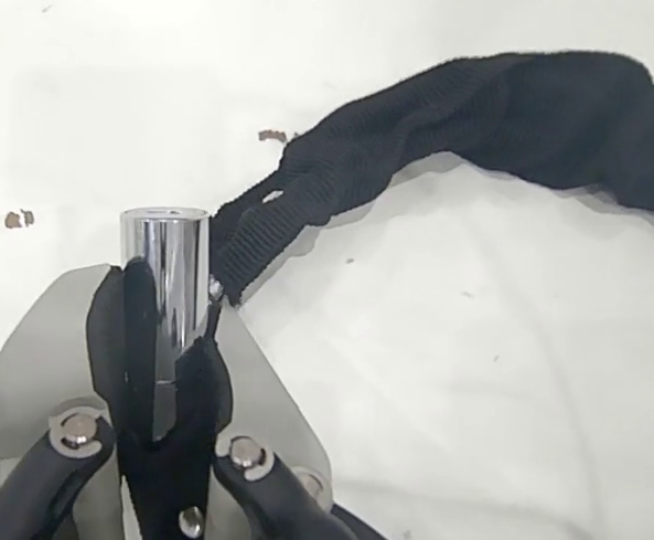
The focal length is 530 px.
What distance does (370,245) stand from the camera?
15.6cm

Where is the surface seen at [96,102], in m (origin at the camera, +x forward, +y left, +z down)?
(0.158, 0.071, -0.054)

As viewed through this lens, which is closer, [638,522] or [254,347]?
[254,347]

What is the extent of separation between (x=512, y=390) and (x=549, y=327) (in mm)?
20

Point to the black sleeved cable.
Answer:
(594, 104)

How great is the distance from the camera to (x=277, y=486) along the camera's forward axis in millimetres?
80

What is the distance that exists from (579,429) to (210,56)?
0.147 meters

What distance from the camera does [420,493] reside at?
137mm

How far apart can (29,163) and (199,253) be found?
8.1 centimetres

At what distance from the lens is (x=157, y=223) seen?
0.106 meters

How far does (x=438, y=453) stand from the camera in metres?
0.141

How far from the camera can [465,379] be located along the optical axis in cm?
14.8

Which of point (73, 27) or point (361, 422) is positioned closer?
point (361, 422)

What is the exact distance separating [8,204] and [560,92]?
152mm

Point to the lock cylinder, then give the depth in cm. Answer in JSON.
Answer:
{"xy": [165, 257], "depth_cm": 10.6}

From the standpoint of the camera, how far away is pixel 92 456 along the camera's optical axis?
0.238ft

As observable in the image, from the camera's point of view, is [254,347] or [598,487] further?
[598,487]

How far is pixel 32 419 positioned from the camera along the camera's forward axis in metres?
0.078

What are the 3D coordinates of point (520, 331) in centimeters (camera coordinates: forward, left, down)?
(15.4, -4.9, 1.6)
